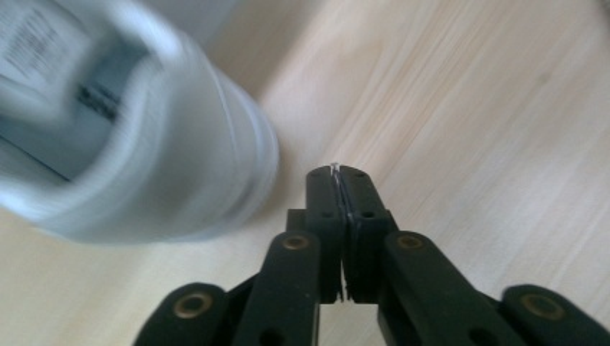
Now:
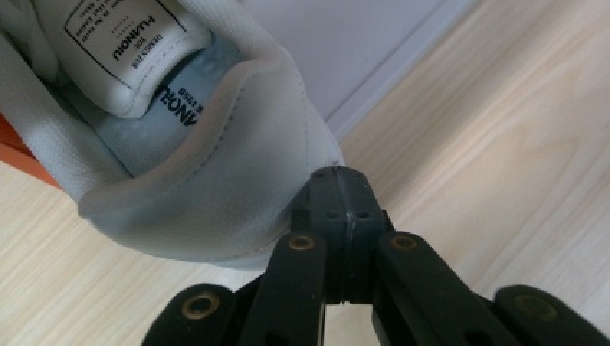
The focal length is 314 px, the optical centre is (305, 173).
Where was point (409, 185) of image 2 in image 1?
[252, 98]
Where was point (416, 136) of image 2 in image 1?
[254, 54]
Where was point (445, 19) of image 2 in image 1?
out of view
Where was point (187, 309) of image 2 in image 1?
on the gripper
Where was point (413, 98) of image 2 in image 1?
[249, 19]
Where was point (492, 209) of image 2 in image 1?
[321, 109]
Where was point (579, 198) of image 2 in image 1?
[385, 90]
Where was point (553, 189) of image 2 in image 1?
[366, 86]
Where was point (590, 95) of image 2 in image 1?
[391, 3]
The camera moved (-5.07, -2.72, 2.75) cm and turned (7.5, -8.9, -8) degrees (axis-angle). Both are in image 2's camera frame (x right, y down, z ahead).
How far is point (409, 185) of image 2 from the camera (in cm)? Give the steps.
Match in image 1: (252, 98)
Lens distortion: small
Corrected for the turn = (252, 98) rotated by (-7.5, 8.9, 8) degrees = (310, 138)
Parallax in x = 310 - 409 = -99 px
Pixels from centre = 310 - 305 = 5 px
Depth = (focal length × move right - pixels from centre × move ahead) / parallax = (314 × (-5.07) - 5 × 2.75) / (-99) = (-1591.98 - 13.75) / (-99) = -1605.73 / (-99) = 16.2 cm
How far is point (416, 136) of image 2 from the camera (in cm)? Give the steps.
Match in image 1: (254, 54)
Lens distortion: small
Corrected for the turn = (254, 54) rotated by (-7.5, 8.9, 8) degrees = (318, 98)
Parallax in x = 318 - 416 = -98 px
Pixels from centre = 318 - 305 = 13 px
Depth = (focal length × move right - pixels from centre × move ahead) / parallax = (314 × (-5.07) - 13 × 2.75) / (-98) = (-1591.98 - 35.75) / (-98) = -1627.73 / (-98) = 16.6 cm
